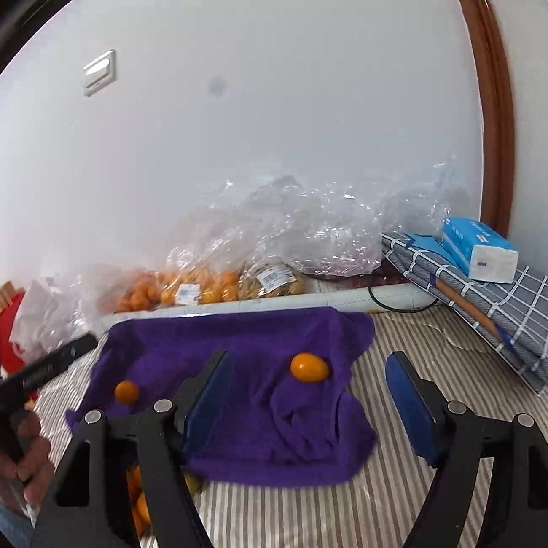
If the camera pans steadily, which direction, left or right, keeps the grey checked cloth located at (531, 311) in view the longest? right
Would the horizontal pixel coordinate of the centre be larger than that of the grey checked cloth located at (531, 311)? no
